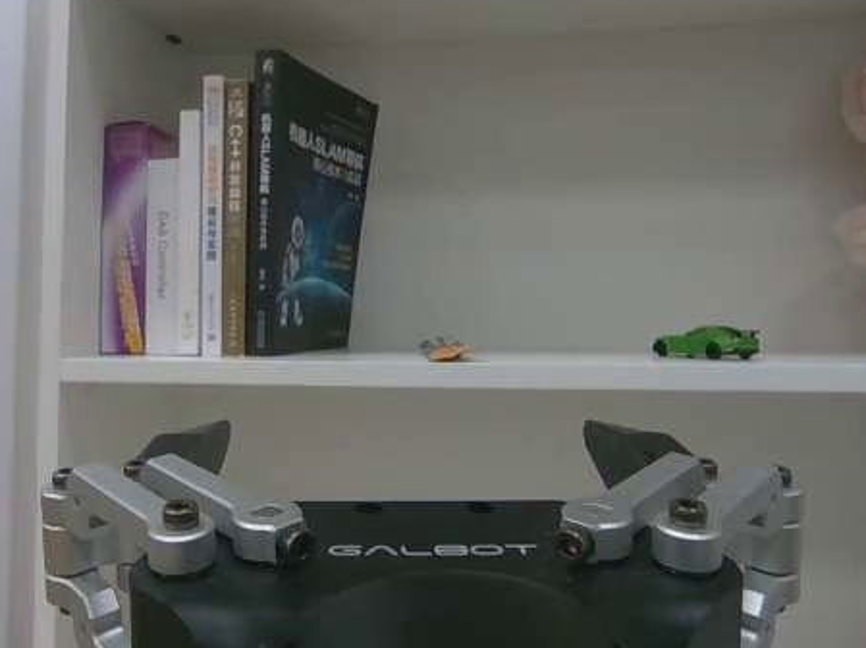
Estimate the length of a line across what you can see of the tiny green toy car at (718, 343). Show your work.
True span ≈ 7.5 cm
Edges: (654, 343), (758, 343)
Apparent span = 758 − 654 = 104 px
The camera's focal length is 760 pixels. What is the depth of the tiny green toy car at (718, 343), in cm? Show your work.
Distance = focal length × true span ÷ apparent span = 760 × 7.5 ÷ 104 = 54.8 cm
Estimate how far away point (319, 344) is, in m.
0.724
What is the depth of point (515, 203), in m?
0.777
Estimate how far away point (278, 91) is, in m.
0.638
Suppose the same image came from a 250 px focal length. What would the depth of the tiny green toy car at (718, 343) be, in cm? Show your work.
Distance = focal length × true span ÷ apparent span = 250 × 7.5 ÷ 104 = 18.0 cm
